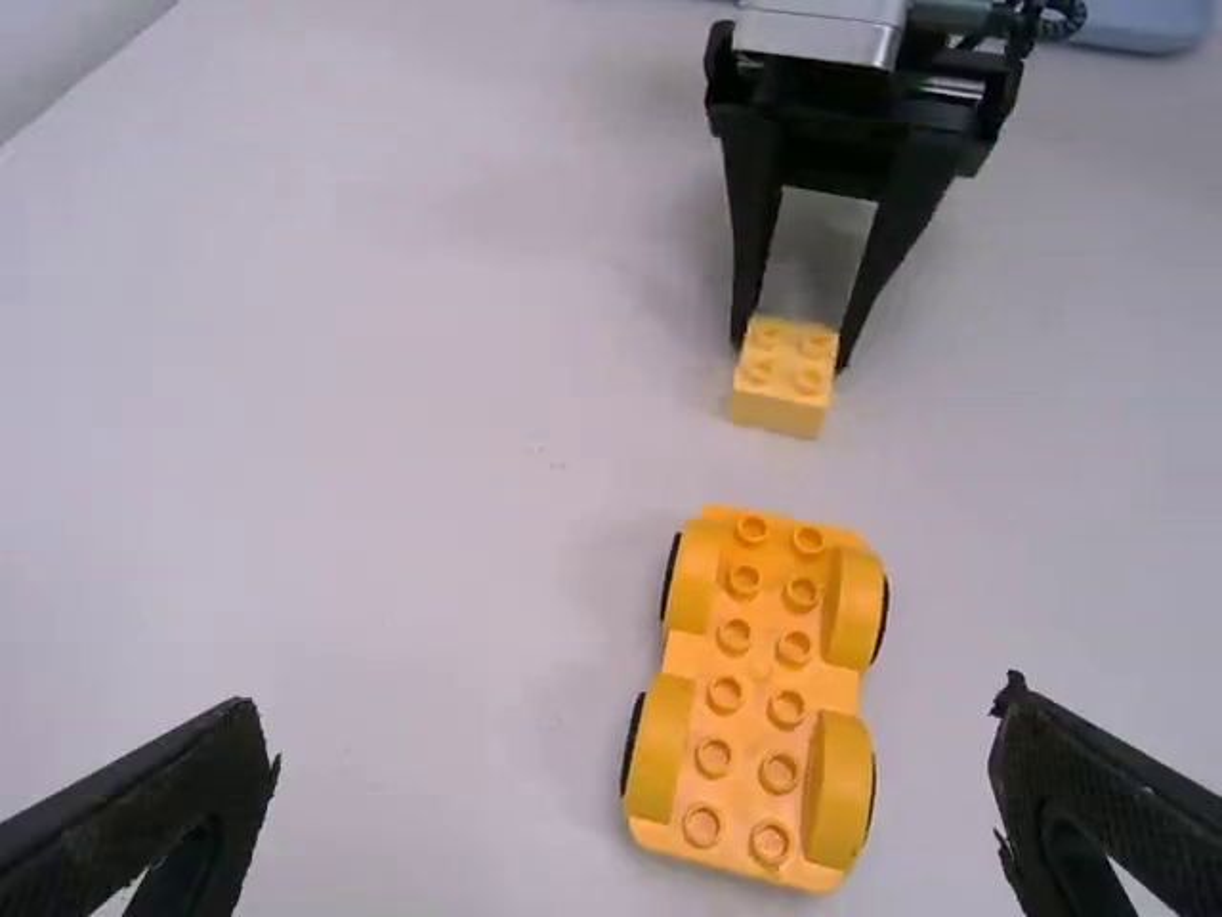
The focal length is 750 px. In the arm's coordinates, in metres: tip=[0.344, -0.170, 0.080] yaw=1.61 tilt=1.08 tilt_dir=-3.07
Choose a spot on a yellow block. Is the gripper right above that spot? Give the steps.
Yellow block: pixel (787, 362)
Spot straight below the gripper: (660, 855)
Error right in the picture ≈ 0.049 m
Error up in the picture ≈ 0.151 m
Picture right, in the arm's axes = (cos(yaw), sin(yaw)) = (cos(1.61), sin(1.61)) = (-0.039, 0.999)
Picture up, in the arm's axes = (-sin(yaw), cos(yaw)) = (-0.999, -0.039)
Move = error right × picture right + error up × picture up = 0.049 × (-0.039, 0.999) + 0.151 × (-0.999, -0.039) = (-0.153, 0.043) m
Target = tip + move = (0.344, -0.170) + (-0.153, 0.043) = (0.191, -0.127) m
Length of the move = √((-0.153)² + 0.043²) = 0.159 m
Lined up (within 0.02 m)? 0.159 ≥ 0.02, so no
